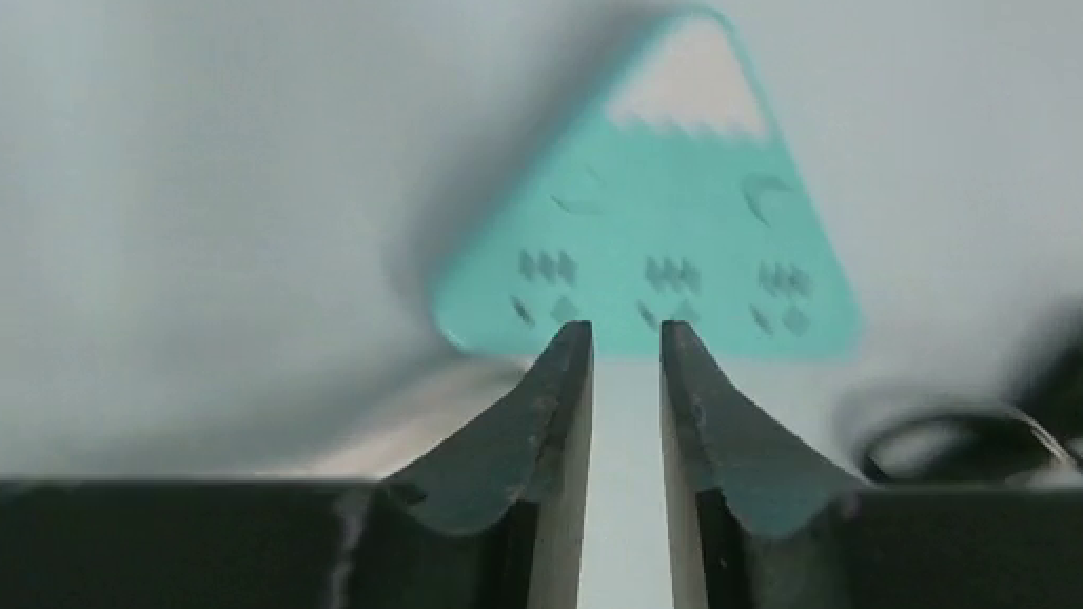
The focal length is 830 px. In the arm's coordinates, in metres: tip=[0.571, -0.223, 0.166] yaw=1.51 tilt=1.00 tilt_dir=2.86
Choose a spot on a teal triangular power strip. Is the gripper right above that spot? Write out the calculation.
Teal triangular power strip: pixel (664, 209)
Spot straight below the gripper: (505, 328)
Gap right in the picture ≈ 0.052 m
Gap up in the picture ≈ 0.038 m
Picture right, in the arm's axes = (cos(yaw), sin(yaw)) = (cos(1.51), sin(1.51)) = (0.061, 0.998)
Picture up, in the arm's axes = (-sin(yaw), cos(yaw)) = (-0.998, 0.061)
Move = gap right × picture right + gap up × picture up = 0.052 × (0.061, 0.998) + 0.038 × (-0.998, 0.061) = (-0.035, 0.054) m
Goal = tip + move = (0.571, -0.223) + (-0.035, 0.054) = (0.536, -0.169) m
Length of the move = √((-0.035)² + 0.054²) = 0.064 m
Lined up (within 0.02 m)? 0.064 ≥ 0.02, so no
